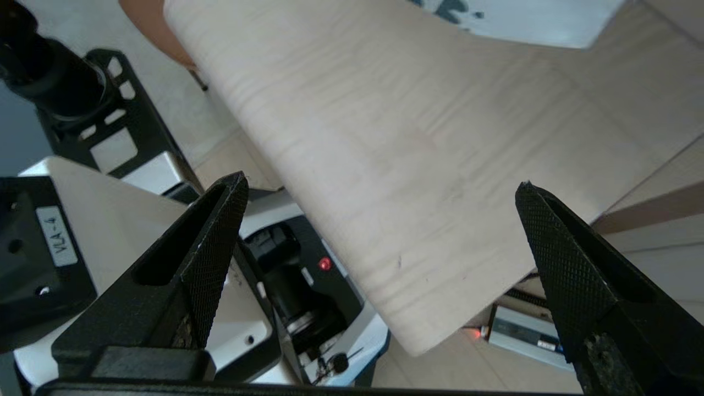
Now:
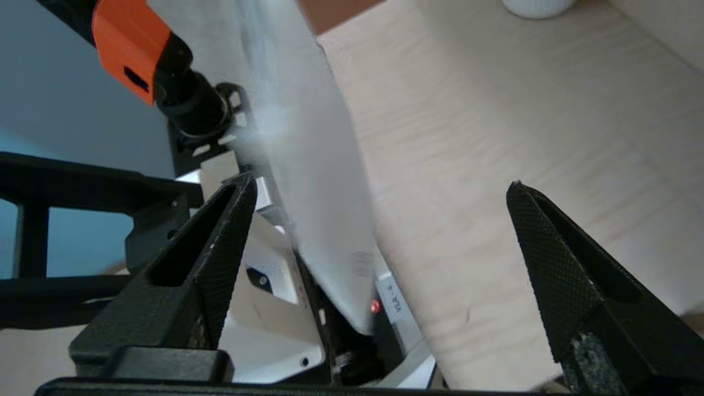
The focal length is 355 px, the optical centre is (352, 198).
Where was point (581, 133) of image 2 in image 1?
[490, 48]
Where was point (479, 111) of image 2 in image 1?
[383, 39]
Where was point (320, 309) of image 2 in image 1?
[258, 282]
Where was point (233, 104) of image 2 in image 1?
[113, 74]
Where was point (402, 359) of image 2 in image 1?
[361, 308]
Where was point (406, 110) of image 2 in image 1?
[304, 50]
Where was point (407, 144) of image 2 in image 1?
[311, 88]
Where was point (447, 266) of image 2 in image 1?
[372, 214]
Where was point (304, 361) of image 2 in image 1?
[250, 339]
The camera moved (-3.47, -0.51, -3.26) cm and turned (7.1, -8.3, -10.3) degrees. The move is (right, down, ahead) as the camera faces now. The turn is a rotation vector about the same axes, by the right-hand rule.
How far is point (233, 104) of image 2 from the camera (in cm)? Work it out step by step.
Same point in image 1: (113, 74)
Lens distortion: small
Without the rotation = (113, 74) rotated by (-7.1, 8.3, 10.3) degrees = (207, 97)
Disparity in x = 207 - 233 = -26 px
Pixels from centre = 207 - 352 = -145 px
Depth = (focal length * move right - pixels from centre * move ahead) / disparity = (355 * (-3.47) - (-145) * (-3.26)) / (-26) = (-1231.85 - 472.7) / (-26) = -1704.55 / (-26) = 65.6 cm
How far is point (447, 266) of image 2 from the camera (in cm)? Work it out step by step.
Same point in image 1: (372, 214)
Lens distortion: small
Without the rotation = (372, 214) rotated by (-7.1, 8.3, 10.3) degrees = (417, 267)
Disparity in x = 417 - 447 = -30 px
Pixels from centre = 417 - 352 = 65 px
Depth = (focal length * move right - pixels from centre * move ahead) / disparity = (355 * (-3.47) - 65 * (-3.26)) / (-30) = (-1231.85 - (-211.9)) / (-30) = -1019.95 / (-30) = 34.0 cm
